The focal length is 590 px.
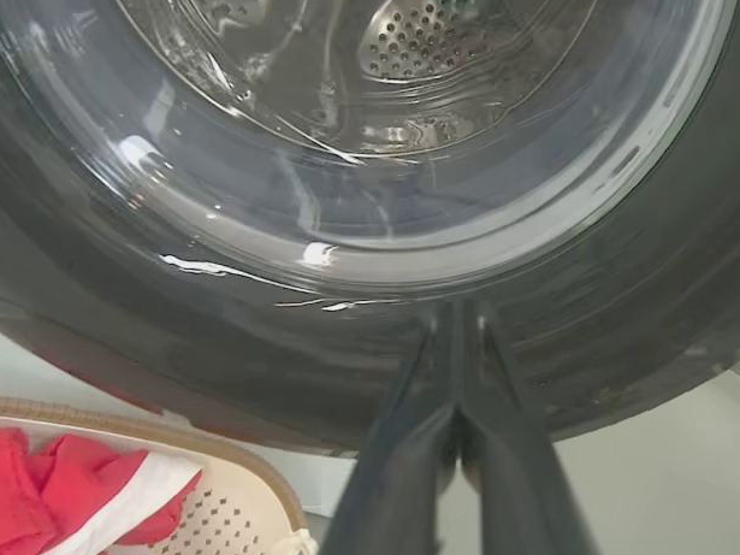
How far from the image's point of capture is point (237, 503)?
1.540 feet

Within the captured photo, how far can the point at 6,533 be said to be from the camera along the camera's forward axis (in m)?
0.356

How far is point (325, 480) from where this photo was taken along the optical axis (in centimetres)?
55.3

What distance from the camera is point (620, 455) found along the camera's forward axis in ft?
3.178

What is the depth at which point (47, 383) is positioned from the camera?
462 millimetres

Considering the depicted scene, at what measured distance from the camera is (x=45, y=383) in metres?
0.462

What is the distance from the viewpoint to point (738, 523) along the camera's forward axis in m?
1.018

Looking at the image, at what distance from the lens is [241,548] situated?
47.2 centimetres

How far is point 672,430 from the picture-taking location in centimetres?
109.3
